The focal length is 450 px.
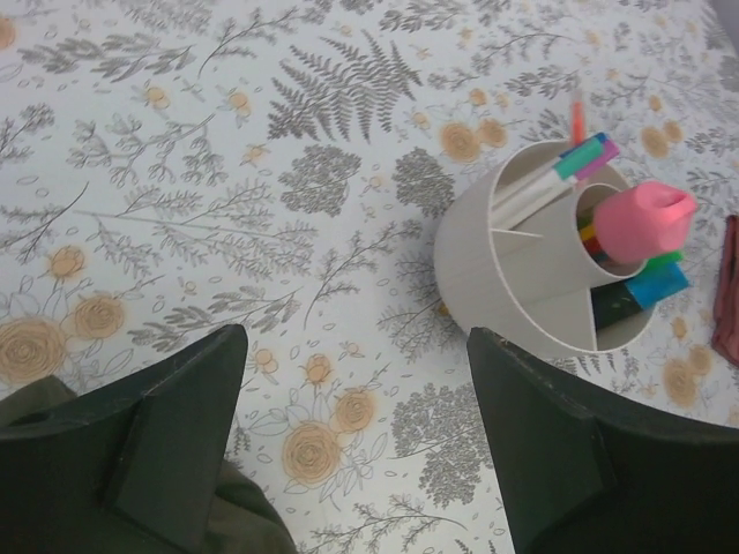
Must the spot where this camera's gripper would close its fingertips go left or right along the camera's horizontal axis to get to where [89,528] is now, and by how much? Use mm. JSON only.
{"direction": "left", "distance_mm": 40}

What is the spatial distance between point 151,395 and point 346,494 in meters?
0.249

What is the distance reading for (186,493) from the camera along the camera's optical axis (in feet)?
0.333

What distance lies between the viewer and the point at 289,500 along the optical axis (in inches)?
11.41

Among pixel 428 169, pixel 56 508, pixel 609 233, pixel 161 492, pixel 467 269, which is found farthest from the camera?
pixel 428 169

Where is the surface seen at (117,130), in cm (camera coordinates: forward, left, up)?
(30.5, 16.6, 10.2)

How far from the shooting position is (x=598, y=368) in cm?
40.2

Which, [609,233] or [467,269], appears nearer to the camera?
[609,233]

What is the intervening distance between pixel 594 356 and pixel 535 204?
185 millimetres

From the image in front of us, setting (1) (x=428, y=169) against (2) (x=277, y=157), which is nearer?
(2) (x=277, y=157)

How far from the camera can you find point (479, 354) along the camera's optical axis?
138mm

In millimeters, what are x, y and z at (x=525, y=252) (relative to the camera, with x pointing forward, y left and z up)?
(298, -109, 19)

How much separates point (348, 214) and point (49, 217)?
0.651ft

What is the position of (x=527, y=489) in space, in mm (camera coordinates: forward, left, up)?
(100, -37, -46)

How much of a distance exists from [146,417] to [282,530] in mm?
215

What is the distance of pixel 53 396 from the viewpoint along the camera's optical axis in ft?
0.783

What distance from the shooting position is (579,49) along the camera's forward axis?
1.624 feet

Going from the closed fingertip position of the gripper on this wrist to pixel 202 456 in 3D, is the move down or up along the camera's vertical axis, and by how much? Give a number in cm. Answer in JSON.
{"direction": "down", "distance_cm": 2.5}

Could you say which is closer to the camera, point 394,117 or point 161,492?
point 161,492

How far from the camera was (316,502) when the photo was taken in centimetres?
29.6

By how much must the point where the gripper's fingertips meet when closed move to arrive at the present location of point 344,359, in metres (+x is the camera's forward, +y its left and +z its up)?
(0.174, 0.010, -0.038)

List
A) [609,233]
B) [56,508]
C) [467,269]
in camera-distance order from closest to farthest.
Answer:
[56,508]
[609,233]
[467,269]

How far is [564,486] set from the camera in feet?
0.267

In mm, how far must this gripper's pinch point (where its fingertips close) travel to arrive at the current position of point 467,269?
165

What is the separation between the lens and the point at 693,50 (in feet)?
1.880

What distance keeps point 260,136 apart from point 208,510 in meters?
0.282

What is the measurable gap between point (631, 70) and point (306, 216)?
443 millimetres
